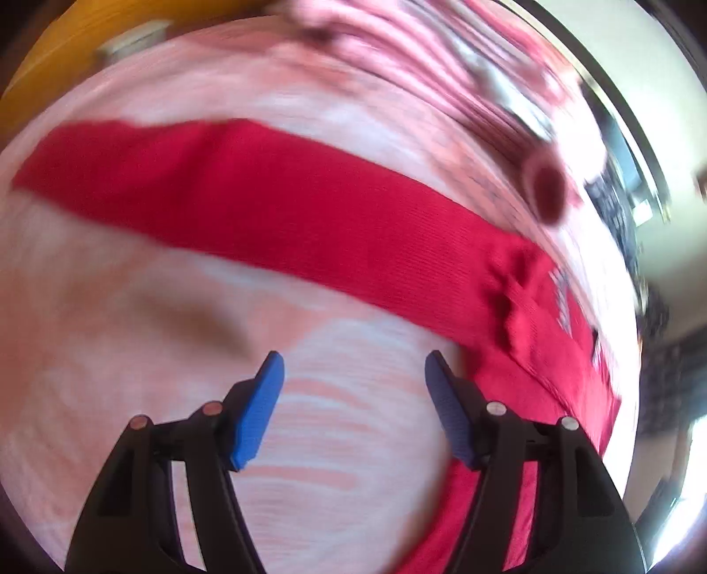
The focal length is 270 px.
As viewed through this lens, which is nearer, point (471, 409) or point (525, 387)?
point (471, 409)

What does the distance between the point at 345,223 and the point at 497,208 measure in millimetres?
218

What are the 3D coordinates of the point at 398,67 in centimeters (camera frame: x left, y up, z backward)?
(-5.8, 29.3, -26.5)

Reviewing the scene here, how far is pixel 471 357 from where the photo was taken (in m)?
0.186

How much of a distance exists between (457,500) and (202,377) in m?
0.186

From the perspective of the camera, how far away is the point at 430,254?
20.0 cm

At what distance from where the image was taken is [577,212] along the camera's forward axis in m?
0.533

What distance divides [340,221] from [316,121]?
0.110 metres

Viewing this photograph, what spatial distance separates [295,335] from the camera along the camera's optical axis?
140 millimetres

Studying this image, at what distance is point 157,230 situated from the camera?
0.397 ft

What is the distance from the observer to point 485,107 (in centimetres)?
29.2

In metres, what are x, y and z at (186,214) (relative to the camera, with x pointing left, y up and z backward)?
(0.097, 0.043, -0.129)

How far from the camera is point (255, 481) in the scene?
0.343 ft

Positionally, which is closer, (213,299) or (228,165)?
(213,299)

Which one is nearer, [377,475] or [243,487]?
[243,487]

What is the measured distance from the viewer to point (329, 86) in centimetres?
23.1

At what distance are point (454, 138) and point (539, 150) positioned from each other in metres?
0.138
